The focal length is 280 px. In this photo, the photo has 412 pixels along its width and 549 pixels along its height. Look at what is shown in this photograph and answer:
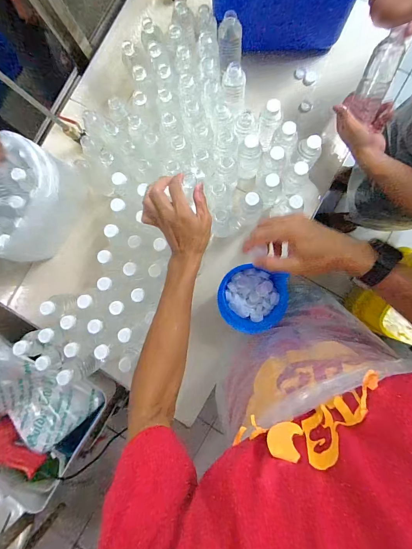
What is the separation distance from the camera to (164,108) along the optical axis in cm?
59.9

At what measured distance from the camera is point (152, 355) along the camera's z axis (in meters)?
0.433

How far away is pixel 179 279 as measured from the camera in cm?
45.7

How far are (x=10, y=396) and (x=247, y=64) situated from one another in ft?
3.496

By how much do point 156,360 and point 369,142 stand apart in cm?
57.3

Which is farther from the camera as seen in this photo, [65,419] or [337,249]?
[65,419]

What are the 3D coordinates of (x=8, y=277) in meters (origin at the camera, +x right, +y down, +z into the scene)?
(-0.594, 0.006, 0.833)

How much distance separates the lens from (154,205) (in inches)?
16.98

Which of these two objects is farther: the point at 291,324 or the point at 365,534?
the point at 291,324

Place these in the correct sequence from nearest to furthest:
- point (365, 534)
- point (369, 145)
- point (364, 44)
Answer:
1. point (365, 534)
2. point (369, 145)
3. point (364, 44)

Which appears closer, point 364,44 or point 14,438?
point 364,44

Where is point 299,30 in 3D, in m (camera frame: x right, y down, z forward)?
(0.220, -0.582, 0.622)

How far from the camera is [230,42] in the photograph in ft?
1.989

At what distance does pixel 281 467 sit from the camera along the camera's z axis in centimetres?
25.3

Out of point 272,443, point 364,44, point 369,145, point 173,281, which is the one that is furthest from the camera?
point 364,44

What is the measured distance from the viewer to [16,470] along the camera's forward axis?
87.4 centimetres

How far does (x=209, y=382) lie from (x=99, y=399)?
0.360 m

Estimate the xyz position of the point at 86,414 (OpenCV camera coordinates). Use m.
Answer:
(-0.356, 0.405, 0.863)

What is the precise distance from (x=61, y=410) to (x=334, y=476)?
31.66 inches

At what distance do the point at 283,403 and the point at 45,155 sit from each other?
659mm

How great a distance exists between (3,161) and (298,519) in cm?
74.7

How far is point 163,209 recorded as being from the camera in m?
0.428

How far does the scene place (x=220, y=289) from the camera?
24.17 inches
